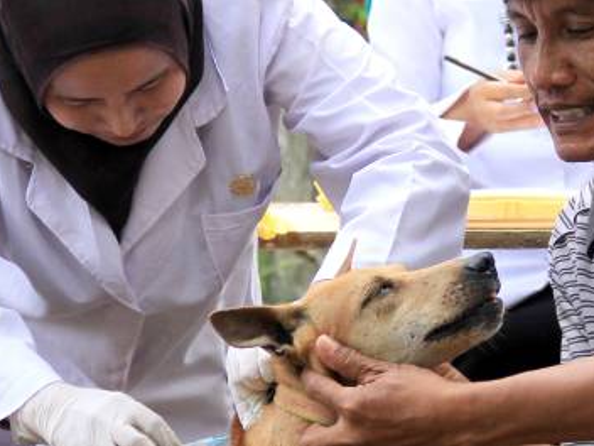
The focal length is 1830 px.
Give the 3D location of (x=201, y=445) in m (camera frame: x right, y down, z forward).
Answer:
(-0.18, 0.43, 3.52)

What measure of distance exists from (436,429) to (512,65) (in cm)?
175

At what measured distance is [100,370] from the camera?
3.41 meters

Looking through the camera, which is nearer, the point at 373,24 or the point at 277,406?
the point at 277,406

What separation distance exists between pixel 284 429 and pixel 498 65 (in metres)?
1.58

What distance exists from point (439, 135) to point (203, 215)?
17.8 inches

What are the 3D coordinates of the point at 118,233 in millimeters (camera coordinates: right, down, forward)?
(-315, 20, 3266)

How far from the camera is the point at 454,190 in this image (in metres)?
3.24

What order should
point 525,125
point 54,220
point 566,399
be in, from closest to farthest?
point 566,399
point 54,220
point 525,125

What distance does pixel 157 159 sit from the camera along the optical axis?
3185 mm

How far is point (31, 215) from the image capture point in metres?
3.23

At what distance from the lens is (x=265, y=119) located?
3.30m

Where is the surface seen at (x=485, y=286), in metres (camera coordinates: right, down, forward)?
(0.27, 0.09, 2.66)

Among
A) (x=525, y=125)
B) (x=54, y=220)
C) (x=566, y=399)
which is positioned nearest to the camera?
(x=566, y=399)

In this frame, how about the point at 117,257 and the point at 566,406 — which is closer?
the point at 566,406

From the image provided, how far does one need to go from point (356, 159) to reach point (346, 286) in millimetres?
573

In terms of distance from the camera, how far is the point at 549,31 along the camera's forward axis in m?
2.77

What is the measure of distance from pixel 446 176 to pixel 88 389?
749 mm

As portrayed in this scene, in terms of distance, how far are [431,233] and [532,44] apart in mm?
481

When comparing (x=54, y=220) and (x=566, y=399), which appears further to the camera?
(x=54, y=220)

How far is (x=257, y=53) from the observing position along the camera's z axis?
3.23m

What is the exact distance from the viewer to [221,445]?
3578 mm

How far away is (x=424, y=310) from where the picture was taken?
2674 mm
